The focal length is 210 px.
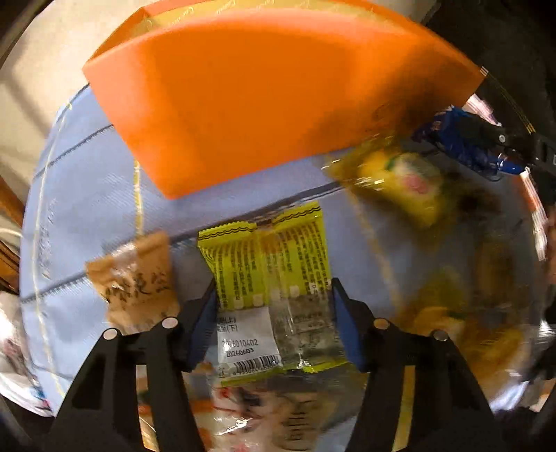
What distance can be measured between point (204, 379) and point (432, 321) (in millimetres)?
154

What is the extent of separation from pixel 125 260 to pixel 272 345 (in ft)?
0.351

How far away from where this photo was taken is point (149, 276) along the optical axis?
11.5 cm

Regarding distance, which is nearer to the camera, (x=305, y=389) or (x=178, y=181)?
(x=305, y=389)

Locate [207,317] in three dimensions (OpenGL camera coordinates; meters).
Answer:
(-0.030, -0.038, -0.086)

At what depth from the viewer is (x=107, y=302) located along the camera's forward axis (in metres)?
0.105

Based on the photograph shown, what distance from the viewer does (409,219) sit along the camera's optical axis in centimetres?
15.0

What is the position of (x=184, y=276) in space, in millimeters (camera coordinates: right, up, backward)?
(-55, -28, -119)

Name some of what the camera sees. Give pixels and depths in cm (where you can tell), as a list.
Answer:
- yellow cake packet [406,180]: 14.0 cm
- orange box [263,97]
- tan snack packet [136,278]: 11.2 cm
- blue tablecloth [87,194]
- yellow snack packet [270,264]: 11.4 cm

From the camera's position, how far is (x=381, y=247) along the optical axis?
0.138m

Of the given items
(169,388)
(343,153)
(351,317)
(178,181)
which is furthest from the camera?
(343,153)

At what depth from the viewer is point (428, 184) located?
138mm

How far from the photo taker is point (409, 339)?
0.064 metres

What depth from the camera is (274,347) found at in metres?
0.096

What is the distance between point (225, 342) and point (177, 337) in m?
0.032

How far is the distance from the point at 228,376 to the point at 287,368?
0.106 feet

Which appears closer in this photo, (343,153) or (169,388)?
(169,388)

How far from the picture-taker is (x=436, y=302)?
12.7 centimetres
